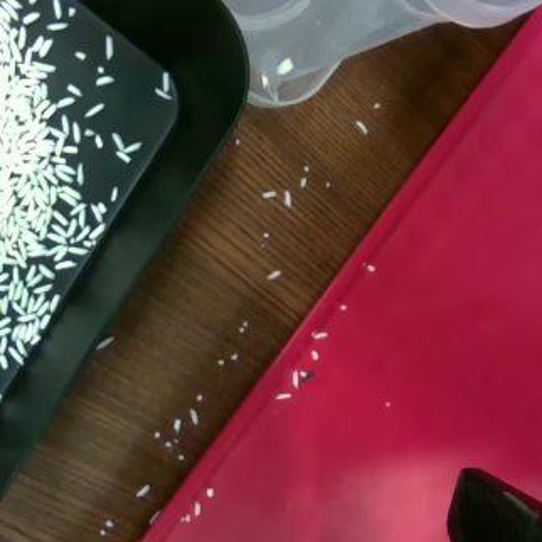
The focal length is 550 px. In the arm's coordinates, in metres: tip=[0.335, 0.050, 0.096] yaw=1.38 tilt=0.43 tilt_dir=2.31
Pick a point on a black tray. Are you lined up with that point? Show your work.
Black tray: pixel (157, 221)
Spot straight below the gripper: (107, 364)
Error right in the image ≈ 0.012 m
Error up in the image ≈ 0.051 m
Image right, in the arm's axes = (cos(yaw), sin(yaw)) = (cos(1.38), sin(1.38)) = (0.190, 0.982)
Image up, in the arm's axes = (-sin(yaw), cos(yaw)) = (-0.982, 0.190)
Move = error right * image right + error up * image up = 0.012 * (0.190, 0.982) + 0.051 * (-0.982, 0.190) = (-0.048, 0.021) m
New position = tip + move = (0.335, 0.050) + (-0.048, 0.021) = (0.287, 0.071) m
Distance to move = sqrt((-0.048)^2 + 0.021^2) = 0.052 m
Lined up (within 0.02 m)? 0.052 >= 0.02, so no
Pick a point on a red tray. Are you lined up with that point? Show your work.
Red tray: pixel (492, 339)
Spot straight below the gripper: (107, 364)
Error right in the image ≈ 0.169 m
Error up in the image ≈ 0.003 m
Image right, in the arm's axes = (cos(yaw), sin(yaw)) = (cos(1.38), sin(1.38)) = (0.190, 0.982)
Image up, in the arm's axes = (-sin(yaw), cos(yaw)) = (-0.982, 0.190)
Move = error right * image right + error up * image up = 0.169 * (0.190, 0.982) + 0.003 * (-0.982, 0.190) = (0.029, 0.167) m
New position = tip + move = (0.335, 0.050) + (0.029, 0.167) = (0.364, 0.217) m
Distance to move = sqrt(0.029^2 + 0.167^2) = 0.169 m
Lined up (within 0.02 m)? 0.169 >= 0.02, so no
